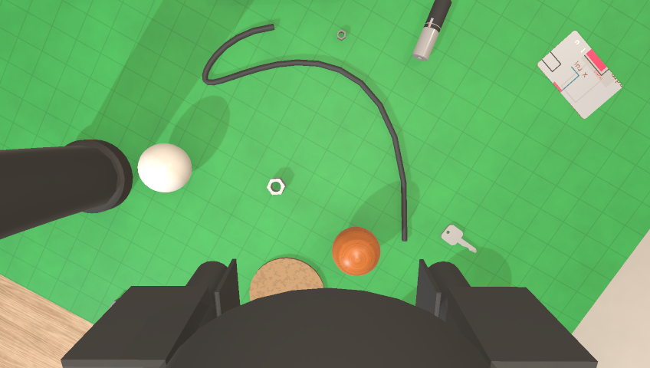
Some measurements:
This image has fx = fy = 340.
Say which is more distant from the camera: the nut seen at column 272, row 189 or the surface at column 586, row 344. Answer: The surface at column 586, row 344.
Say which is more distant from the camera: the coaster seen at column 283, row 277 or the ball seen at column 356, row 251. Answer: The coaster.
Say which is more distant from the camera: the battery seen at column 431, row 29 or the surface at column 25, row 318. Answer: The surface at column 25, row 318.
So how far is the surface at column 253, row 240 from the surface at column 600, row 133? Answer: About 43.3 centimeters.
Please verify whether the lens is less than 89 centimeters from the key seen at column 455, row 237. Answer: Yes.
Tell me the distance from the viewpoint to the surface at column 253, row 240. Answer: About 43.6 centimeters.
